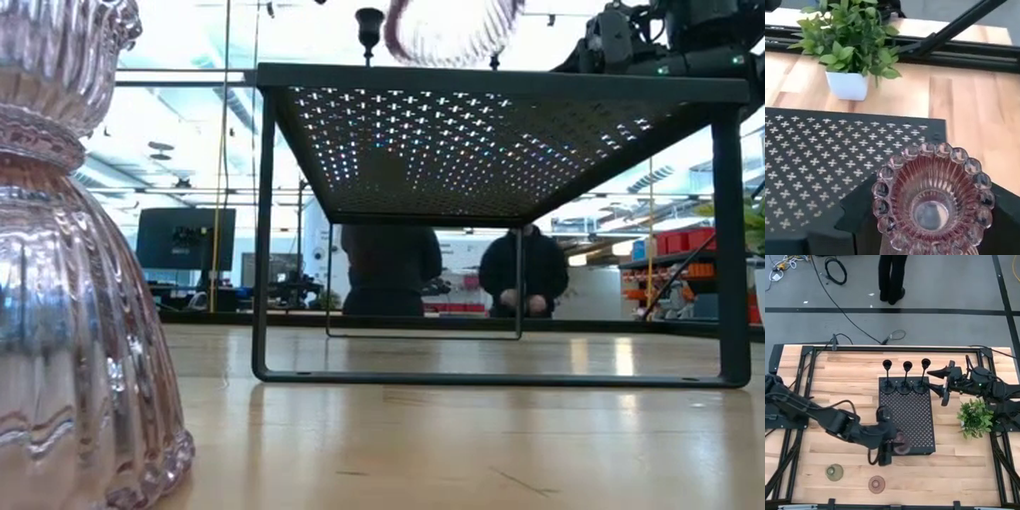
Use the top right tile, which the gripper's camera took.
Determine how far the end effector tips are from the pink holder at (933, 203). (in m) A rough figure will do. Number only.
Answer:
0.02
